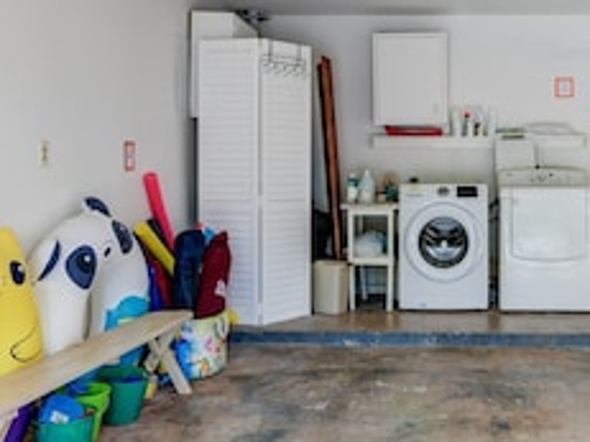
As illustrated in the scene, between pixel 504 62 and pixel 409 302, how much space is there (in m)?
2.11

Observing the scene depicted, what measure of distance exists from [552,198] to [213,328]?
2484 mm

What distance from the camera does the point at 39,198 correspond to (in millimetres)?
3508

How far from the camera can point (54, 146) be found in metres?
3.60

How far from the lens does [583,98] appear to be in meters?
5.60

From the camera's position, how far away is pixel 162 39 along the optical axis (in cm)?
469

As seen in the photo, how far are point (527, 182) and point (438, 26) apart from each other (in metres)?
1.50

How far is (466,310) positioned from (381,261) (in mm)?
707

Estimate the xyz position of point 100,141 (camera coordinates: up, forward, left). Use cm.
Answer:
(44, 402, 97)

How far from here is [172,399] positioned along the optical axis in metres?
3.92

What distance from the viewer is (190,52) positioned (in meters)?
5.08

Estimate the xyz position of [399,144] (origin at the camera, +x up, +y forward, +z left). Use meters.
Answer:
(0.64, 5.96, -0.89)

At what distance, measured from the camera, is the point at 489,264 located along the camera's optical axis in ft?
18.0

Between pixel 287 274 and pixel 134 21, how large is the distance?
1931 mm

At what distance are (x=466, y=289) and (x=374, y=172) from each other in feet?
4.36

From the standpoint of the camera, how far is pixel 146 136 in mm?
4554

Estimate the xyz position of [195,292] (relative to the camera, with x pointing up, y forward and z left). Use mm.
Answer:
(-383, 4400, 524)

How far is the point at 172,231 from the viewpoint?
4.81 metres
